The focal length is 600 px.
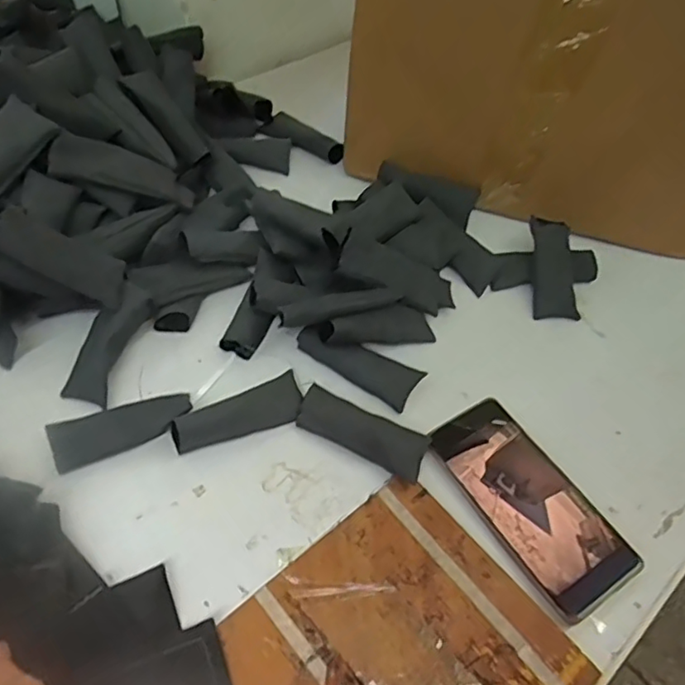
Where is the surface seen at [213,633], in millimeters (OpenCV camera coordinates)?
(-80, 180, 375)

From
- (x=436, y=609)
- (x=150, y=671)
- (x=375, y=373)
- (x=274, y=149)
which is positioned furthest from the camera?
(x=274, y=149)

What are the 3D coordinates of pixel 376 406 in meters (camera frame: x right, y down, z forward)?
(0.027, 0.052, 0.494)

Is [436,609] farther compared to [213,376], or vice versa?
[213,376]

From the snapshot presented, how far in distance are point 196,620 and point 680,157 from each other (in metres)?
0.643

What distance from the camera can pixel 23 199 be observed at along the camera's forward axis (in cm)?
48.6

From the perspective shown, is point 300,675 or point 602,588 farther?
point 602,588

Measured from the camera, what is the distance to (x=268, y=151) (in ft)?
2.188

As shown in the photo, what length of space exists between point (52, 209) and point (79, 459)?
0.205 m

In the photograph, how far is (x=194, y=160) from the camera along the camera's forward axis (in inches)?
23.26

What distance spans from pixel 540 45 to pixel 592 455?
0.332 m

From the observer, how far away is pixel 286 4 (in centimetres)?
69.7

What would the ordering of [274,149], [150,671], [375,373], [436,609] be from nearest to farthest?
[150,671]
[436,609]
[375,373]
[274,149]

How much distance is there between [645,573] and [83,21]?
2.180 ft

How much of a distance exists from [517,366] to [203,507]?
0.937ft

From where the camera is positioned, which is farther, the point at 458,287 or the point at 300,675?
the point at 458,287

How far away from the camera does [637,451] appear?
49.4cm

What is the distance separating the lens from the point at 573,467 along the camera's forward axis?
466 mm

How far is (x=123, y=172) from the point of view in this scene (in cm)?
51.9

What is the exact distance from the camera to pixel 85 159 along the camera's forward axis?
50.9 centimetres

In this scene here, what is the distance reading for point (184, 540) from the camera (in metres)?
0.421

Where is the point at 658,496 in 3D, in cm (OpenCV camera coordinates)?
(24.4, 11.9, 46.6)

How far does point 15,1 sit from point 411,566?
1.969 feet
